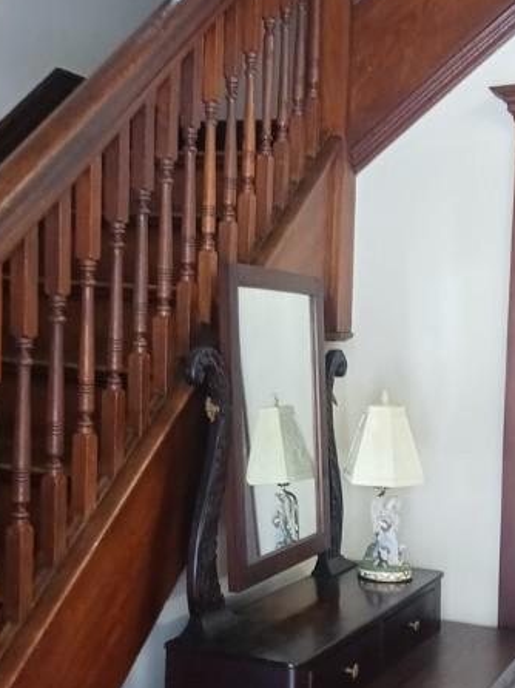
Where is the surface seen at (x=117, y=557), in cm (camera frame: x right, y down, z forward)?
(-26, 40, 194)

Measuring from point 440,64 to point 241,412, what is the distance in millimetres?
1222

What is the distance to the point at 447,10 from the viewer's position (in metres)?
2.85

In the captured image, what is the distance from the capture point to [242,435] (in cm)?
213

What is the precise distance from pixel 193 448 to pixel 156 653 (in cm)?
45

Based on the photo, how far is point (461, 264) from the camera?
2807 millimetres

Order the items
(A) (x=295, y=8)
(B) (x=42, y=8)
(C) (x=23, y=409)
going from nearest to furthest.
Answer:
1. (C) (x=23, y=409)
2. (A) (x=295, y=8)
3. (B) (x=42, y=8)

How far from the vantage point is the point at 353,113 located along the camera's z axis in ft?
9.57

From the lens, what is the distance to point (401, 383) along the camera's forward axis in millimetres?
2878

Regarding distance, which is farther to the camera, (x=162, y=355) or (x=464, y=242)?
(x=464, y=242)

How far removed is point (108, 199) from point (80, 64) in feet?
5.60

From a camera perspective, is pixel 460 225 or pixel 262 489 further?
pixel 460 225

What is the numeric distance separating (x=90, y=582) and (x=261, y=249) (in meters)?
0.95

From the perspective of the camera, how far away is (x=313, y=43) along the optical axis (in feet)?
9.36

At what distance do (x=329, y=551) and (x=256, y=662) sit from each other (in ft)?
2.19

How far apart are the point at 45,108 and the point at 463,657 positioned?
2034 millimetres

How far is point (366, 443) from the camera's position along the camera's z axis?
2.55 meters

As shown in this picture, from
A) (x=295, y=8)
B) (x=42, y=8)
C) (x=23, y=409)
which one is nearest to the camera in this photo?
(x=23, y=409)

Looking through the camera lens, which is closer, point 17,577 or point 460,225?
point 17,577

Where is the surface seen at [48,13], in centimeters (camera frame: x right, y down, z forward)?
(-66, -103, 340)

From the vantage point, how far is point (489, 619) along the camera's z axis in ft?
8.96

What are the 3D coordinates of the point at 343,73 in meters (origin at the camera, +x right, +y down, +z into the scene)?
(0.23, -0.72, 2.91)

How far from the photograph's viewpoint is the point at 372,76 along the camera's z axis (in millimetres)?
2905
